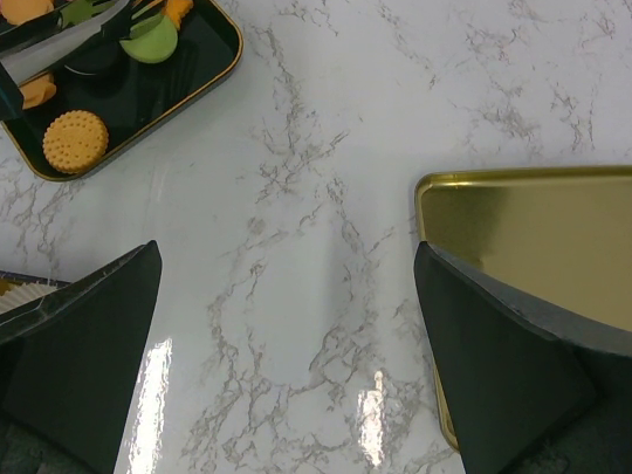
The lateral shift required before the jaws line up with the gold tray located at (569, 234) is 19 centimetres to the right.
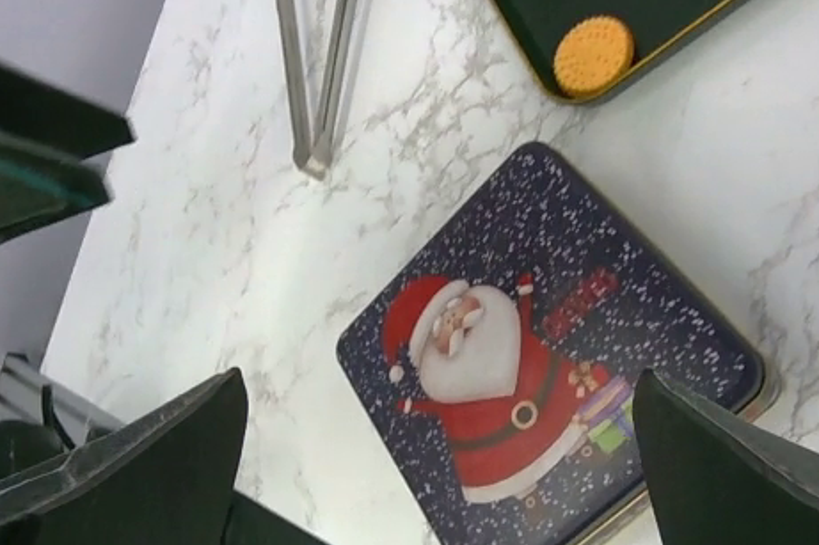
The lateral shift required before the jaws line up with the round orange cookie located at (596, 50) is 9 centimetres to the right.
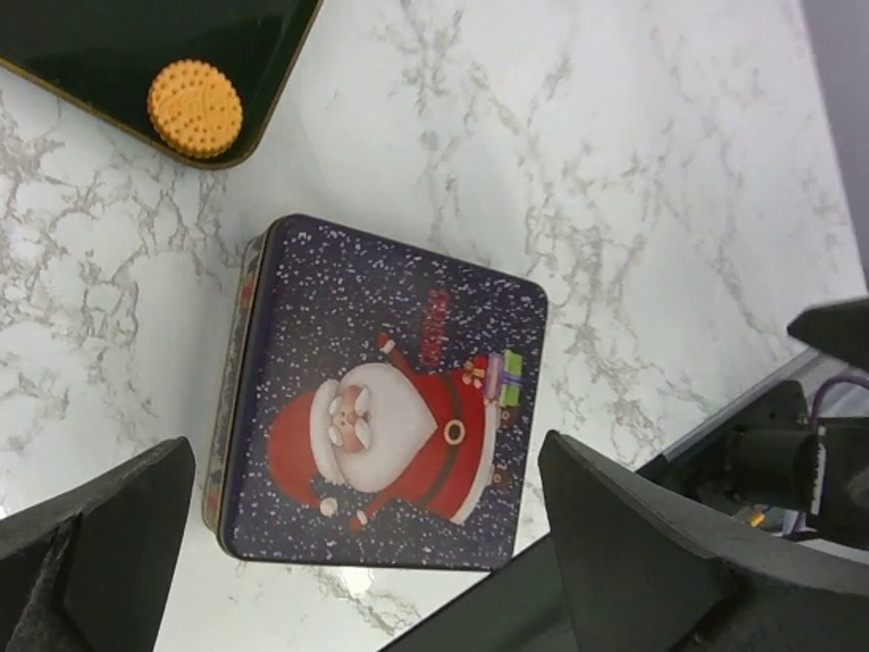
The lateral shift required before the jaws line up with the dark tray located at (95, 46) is 14 centimetres to the left.
